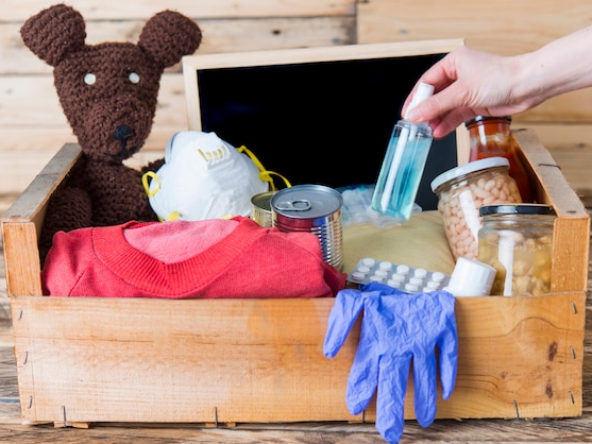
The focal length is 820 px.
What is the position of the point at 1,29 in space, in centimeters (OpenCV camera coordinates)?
(-55, -36, 154)

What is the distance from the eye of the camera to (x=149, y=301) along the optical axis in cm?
84

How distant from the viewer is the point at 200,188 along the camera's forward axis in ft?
3.49

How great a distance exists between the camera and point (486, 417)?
0.89 metres

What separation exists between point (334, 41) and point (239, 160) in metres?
0.51

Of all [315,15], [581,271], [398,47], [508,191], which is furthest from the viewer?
[315,15]

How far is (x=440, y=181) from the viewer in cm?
102

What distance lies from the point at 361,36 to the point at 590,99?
1.51ft

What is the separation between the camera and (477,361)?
2.81 feet

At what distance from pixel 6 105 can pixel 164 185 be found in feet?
2.14

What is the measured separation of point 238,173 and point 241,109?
16 cm

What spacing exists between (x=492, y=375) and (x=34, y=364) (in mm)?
487

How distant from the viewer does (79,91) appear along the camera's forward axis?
1067 mm

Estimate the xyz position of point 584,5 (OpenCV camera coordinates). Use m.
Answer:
(0.52, -0.39, 1.49)

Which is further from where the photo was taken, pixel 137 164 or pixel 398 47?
pixel 137 164

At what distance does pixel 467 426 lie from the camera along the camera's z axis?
0.88 m

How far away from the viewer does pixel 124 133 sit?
1.06 meters

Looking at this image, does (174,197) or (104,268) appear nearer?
(104,268)

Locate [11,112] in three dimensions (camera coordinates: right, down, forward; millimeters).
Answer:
(-553, -214, 1602)

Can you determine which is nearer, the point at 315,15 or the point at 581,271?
the point at 581,271

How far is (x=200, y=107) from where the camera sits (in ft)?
3.95

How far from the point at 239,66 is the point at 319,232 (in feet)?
1.25

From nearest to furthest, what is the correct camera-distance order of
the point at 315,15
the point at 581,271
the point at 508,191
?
1. the point at 581,271
2. the point at 508,191
3. the point at 315,15
